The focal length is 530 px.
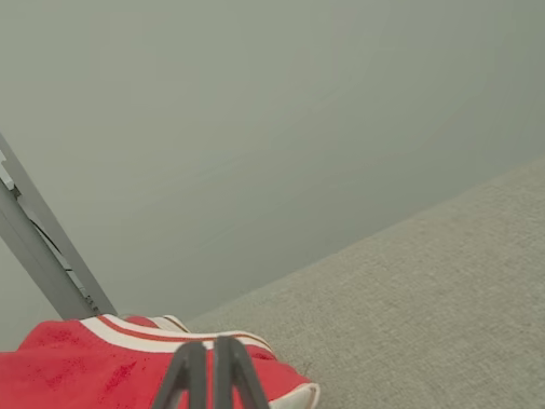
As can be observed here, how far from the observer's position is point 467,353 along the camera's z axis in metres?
0.225

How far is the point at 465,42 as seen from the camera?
60.3cm

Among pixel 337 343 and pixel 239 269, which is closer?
pixel 337 343

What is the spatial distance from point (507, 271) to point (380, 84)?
1.205 feet

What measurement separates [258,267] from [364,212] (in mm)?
139

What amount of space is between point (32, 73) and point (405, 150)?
403 millimetres

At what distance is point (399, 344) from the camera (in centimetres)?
24.3

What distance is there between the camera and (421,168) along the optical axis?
64.7 centimetres

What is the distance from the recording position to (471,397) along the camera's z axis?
0.203 metres

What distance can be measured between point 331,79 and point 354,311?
359 millimetres

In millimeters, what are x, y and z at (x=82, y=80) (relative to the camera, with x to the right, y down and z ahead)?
(-192, -124, 545)

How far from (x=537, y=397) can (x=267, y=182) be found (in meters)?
0.444

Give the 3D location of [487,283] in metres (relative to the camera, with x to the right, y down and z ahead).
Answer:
(0.101, 0.038, 0.265)

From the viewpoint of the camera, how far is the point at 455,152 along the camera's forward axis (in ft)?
2.118

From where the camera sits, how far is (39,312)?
1.993 ft

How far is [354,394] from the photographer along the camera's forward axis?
0.731 ft

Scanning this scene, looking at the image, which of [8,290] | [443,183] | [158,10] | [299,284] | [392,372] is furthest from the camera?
[443,183]

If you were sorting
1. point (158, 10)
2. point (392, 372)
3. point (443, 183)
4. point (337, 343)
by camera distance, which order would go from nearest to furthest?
point (392, 372) < point (337, 343) < point (158, 10) < point (443, 183)

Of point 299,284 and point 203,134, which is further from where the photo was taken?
point 203,134

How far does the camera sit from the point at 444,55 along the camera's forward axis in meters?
0.604

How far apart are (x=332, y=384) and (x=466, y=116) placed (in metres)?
0.469

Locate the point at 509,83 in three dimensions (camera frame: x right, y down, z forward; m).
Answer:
(0.246, -0.122, 0.626)
